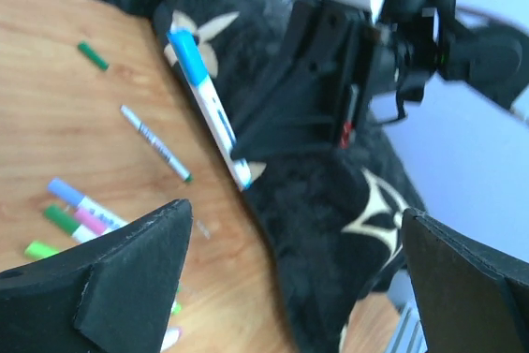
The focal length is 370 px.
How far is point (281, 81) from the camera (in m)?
0.259
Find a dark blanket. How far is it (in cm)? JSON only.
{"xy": [327, 209], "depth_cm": 47.0}
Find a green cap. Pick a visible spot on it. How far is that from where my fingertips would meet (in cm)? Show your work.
Where the fingertips would meet: at (295, 213), depth: about 14.9 cm
Green cap: at (54, 213), depth: about 31.6 cm
Ahead = object depth - fingertip depth = 31.6 - 14.9 = 16.7 cm
Right of the fingertips: about -21.1 cm
Down from the fingertips: about 2.1 cm
Total distance = sqrt(ahead^2 + right^2 + down^2) = sqrt(16.7^2 + (-21.1)^2 + 2.1^2) = 27.0 cm
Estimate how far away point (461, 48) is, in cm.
28.4
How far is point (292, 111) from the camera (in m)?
0.262
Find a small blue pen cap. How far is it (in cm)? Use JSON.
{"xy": [59, 187], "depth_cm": 33.2}
